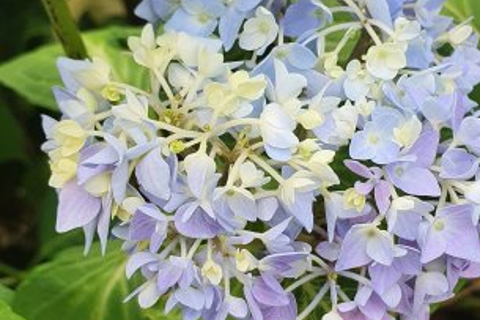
Out of the spot at <386, 259> and the spot at <51, 282>, closest to the camera is the spot at <386, 259>.
The camera's distance to the purple hydrangea floret comes out to 19.2 in.
By my estimate, the spot at <321, 76> is 20.1 in from the camera.
The camera's distance to the spot at <167, 221> comes out to 19.3 in.
